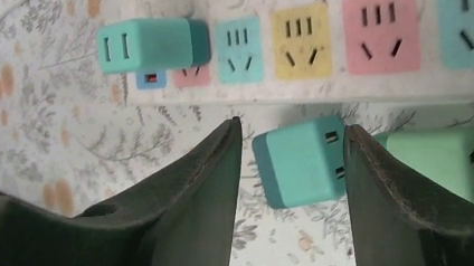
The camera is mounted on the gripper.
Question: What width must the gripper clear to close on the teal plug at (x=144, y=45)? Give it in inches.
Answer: 1.0

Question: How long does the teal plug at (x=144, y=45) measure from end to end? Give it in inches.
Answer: 2.3

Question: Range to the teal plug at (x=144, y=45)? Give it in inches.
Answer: 8.4

